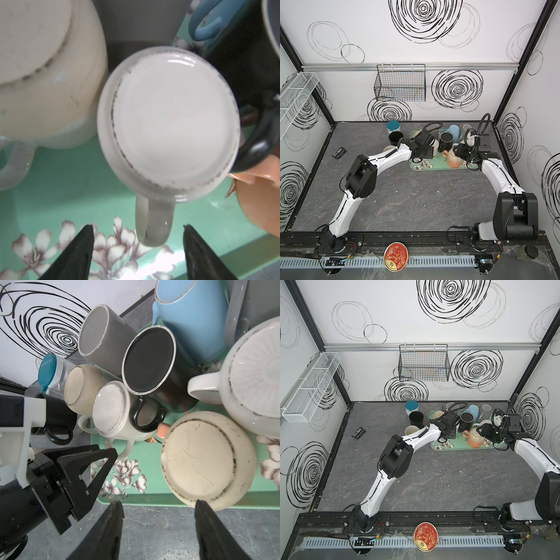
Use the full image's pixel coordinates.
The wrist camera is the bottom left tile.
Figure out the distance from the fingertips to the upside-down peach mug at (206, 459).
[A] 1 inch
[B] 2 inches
B
